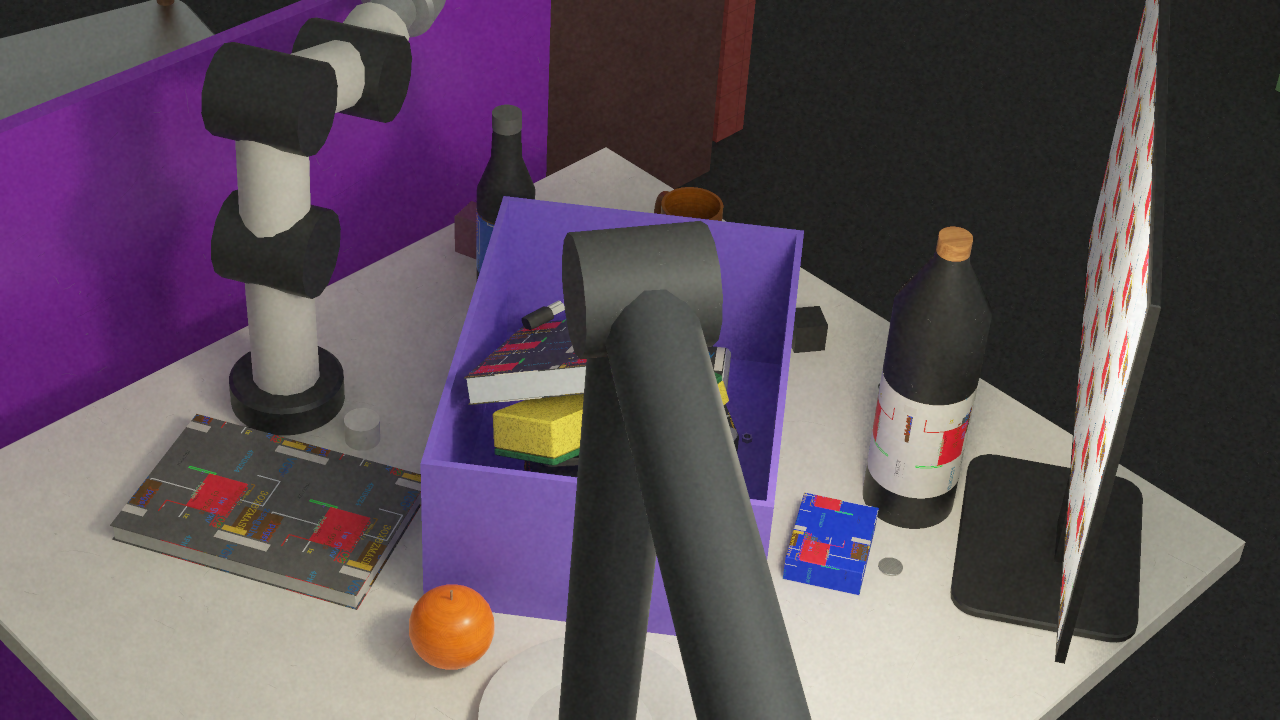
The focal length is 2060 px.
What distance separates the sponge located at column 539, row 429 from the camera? ~5.8 feet
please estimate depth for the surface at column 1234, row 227 ~12.4 feet
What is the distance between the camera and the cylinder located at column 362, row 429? ~6.5 feet
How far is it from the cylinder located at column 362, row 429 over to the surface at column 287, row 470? ~0.3 feet
